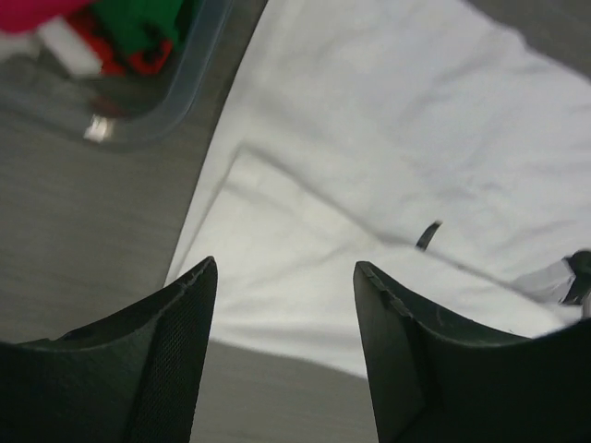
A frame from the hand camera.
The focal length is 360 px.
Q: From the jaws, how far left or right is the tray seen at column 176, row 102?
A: 5.7 centimetres left or so.
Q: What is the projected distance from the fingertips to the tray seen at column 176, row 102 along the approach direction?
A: 8.4 centimetres more.
